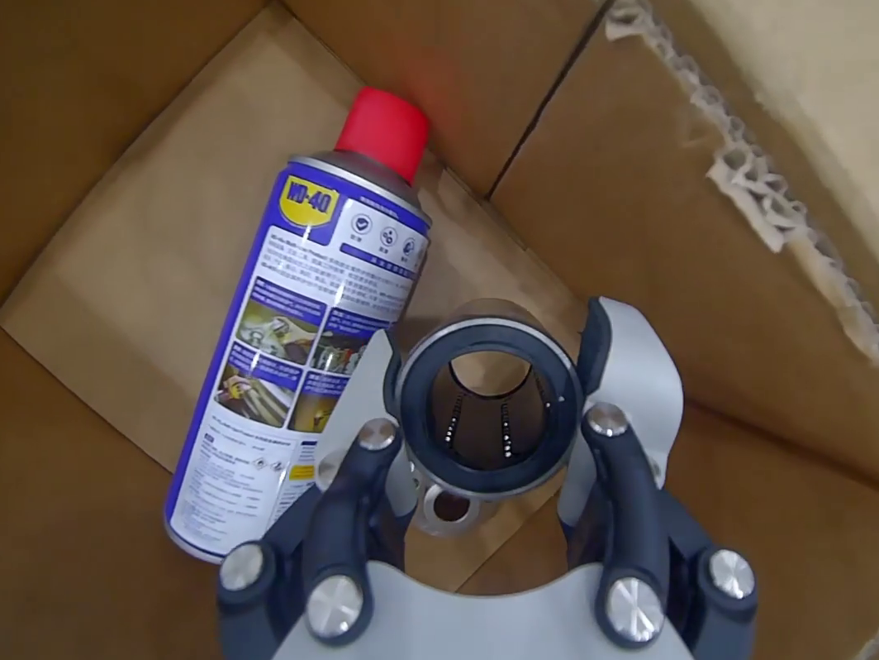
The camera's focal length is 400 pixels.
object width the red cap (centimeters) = 3.3
